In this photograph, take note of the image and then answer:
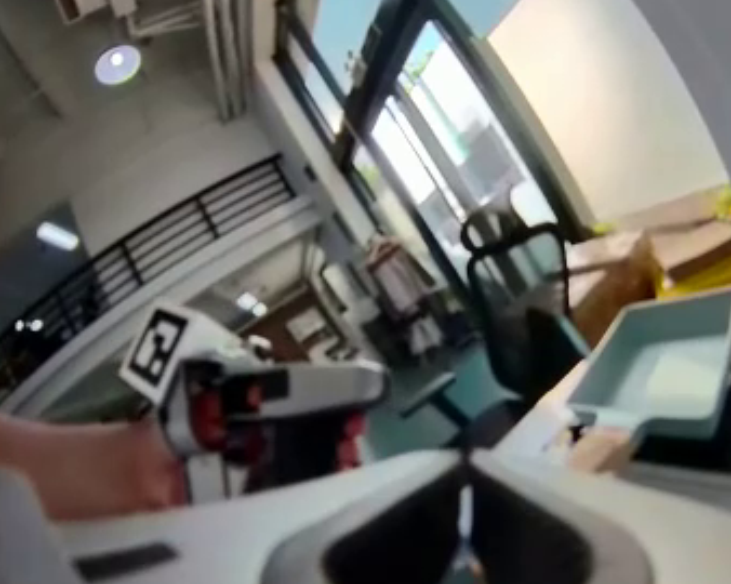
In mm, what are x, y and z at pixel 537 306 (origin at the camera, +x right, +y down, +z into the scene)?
(487, 40, 847)

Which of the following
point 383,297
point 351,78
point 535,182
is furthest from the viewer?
point 383,297

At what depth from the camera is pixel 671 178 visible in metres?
0.977

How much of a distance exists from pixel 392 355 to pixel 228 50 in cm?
457.7

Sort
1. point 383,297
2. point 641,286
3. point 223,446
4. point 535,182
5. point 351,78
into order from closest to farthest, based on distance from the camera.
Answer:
1. point 223,446
2. point 641,286
3. point 535,182
4. point 351,78
5. point 383,297

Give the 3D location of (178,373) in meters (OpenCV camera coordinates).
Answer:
(-0.134, 0.055, 0.228)

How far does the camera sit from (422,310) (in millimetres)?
3610

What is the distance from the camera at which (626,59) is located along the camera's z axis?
2.950 ft

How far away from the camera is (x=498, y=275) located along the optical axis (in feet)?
3.389

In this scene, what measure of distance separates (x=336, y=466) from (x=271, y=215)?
16.913ft

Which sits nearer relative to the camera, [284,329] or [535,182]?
[535,182]

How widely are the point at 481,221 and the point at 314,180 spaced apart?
144.09 inches

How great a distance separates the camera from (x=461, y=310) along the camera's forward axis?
332.7 cm

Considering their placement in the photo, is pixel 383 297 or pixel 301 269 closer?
pixel 383 297

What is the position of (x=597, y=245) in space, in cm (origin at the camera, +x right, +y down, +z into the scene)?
(109.4, -23.6, 129.5)

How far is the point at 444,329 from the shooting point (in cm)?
355.4

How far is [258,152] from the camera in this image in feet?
17.376

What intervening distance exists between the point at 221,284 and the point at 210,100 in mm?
3074

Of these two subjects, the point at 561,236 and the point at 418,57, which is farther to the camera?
the point at 418,57

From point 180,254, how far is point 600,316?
5278 millimetres

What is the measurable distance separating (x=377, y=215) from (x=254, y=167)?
253.8cm

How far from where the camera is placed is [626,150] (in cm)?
111.5

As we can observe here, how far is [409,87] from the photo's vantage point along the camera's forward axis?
2.232 m
